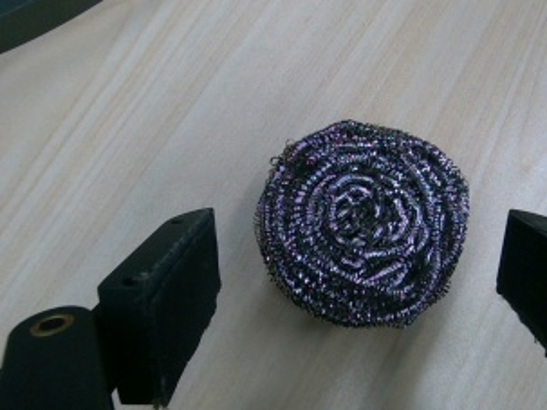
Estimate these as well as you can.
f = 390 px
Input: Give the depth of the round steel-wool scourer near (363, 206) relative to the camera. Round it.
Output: 0.10 meters
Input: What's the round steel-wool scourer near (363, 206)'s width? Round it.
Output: 0.05 meters
